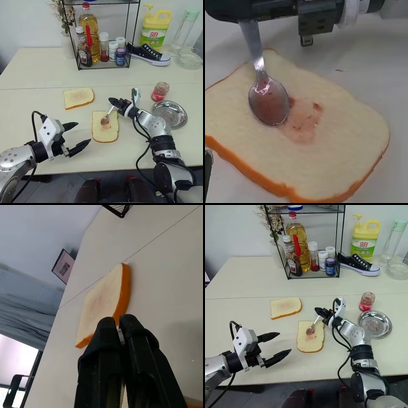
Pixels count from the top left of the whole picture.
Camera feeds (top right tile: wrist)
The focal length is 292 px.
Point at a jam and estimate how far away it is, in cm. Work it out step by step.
Pixel: (302, 118)
Opposite edges: (289, 115), (317, 126)
Apparent size = √((317 − 289)² + (126 − 115)²) = 30 px
Physical size ≈ 2.4 cm
Depth = focal length × physical size ÷ apparent size = 292 × 2.4 ÷ 30 = 23.4 cm
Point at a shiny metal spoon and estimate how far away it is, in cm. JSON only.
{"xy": [266, 95], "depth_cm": 22.3}
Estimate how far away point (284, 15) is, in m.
0.225
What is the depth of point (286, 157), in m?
0.207
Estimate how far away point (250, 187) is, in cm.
19.8
